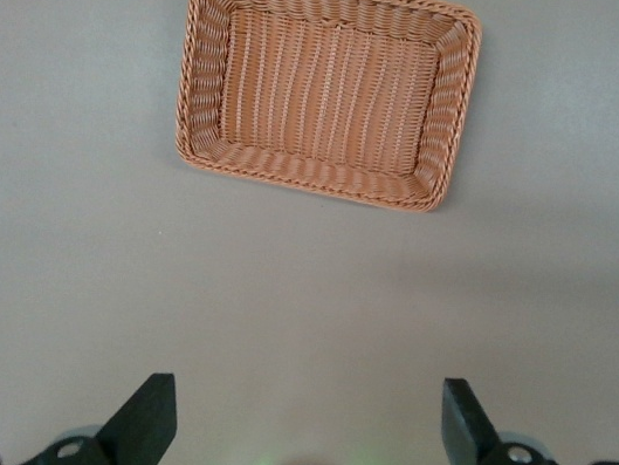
[request] Quick one: depth of pixel x=122, y=236?
[reply] 26.3 inches.
[request] Quick one: depth of pixel x=460, y=329?
[reply] 25.5 inches.
[request] Quick one: depth of pixel x=603, y=217?
[reply] 23.4 inches.
[request] Quick one: depth of pixel x=424, y=60?
[reply] 22.5 inches.
[request] Quick one: depth of pixel x=149, y=269?
[reply] 26.6 inches.
[request] Quick one: depth of pixel x=71, y=295?
[reply] 27.5 inches.
[request] At what distance from the camera does pixel x=242, y=431 appear?
[reply] 28.3 inches.
[request] Estimate the true distance between pixel x=122, y=236 and pixel x=603, y=217.
[reply] 26.6 inches.
